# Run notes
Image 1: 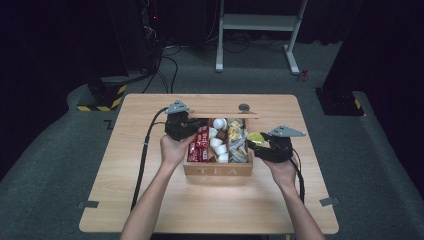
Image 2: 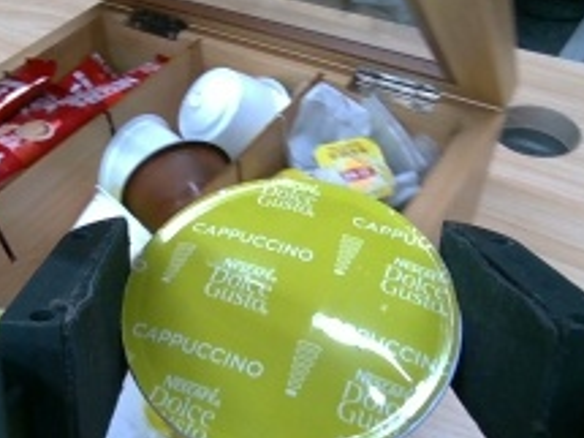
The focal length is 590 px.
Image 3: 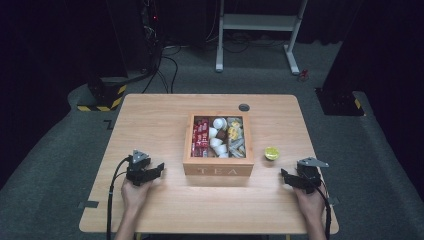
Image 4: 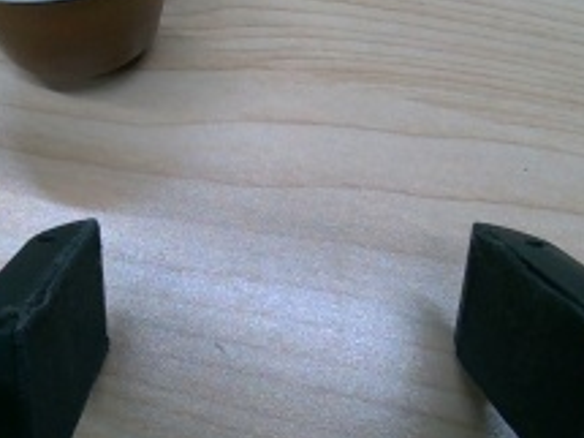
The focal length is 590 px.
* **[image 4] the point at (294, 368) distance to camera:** 103 mm
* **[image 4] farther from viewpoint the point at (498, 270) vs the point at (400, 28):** the point at (400, 28)
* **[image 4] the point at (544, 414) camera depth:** 75 mm
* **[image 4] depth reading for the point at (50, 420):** 65 mm
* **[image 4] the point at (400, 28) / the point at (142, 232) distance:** 82 mm
